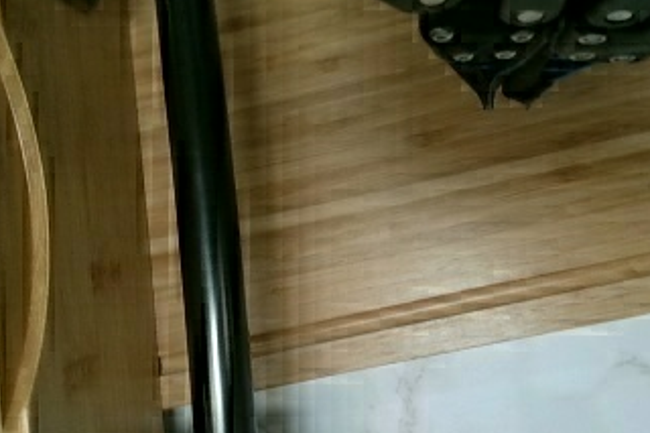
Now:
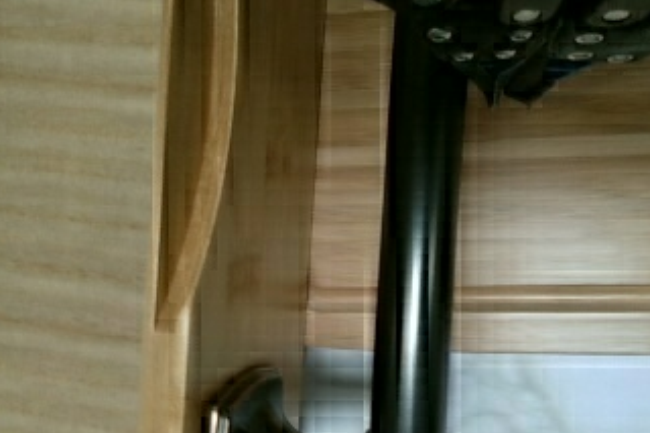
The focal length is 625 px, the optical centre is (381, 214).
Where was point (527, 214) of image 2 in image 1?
hidden
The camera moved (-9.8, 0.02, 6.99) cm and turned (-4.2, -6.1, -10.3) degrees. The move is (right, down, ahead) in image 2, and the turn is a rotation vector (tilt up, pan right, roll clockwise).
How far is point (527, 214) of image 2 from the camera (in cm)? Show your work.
Match in image 1: hidden, so can't triangulate
Depth by eye ≈ 22.8 cm
